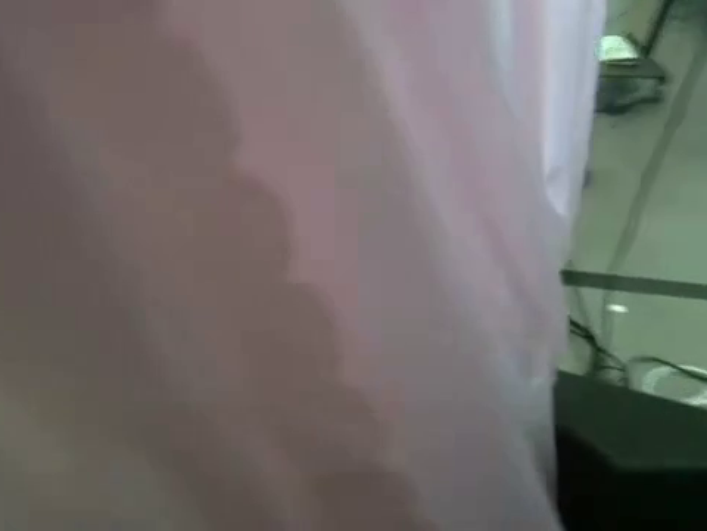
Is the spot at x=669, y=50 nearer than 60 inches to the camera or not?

No

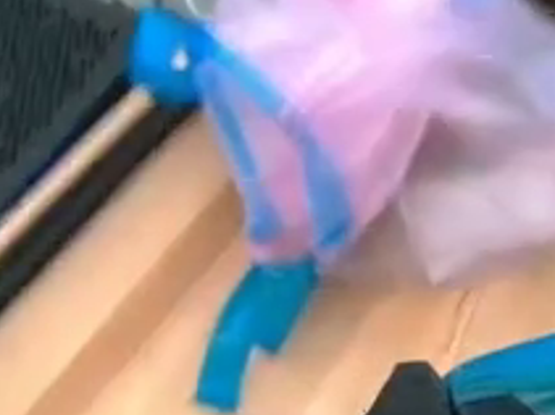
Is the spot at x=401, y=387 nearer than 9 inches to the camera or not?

Yes

